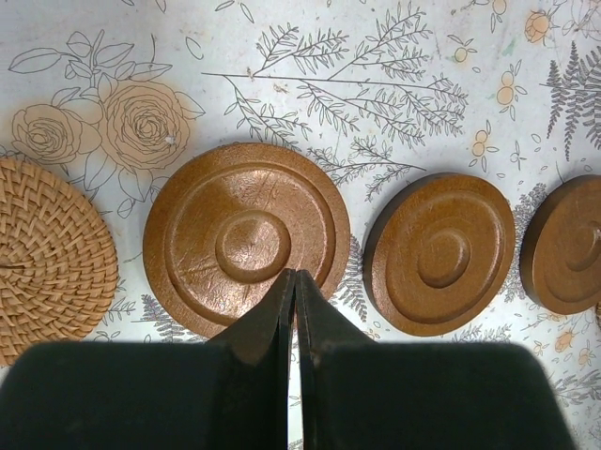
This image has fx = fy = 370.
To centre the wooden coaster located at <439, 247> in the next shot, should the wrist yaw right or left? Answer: right
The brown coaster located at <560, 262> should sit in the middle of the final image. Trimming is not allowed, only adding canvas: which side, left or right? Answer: right
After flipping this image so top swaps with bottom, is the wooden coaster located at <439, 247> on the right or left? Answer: right
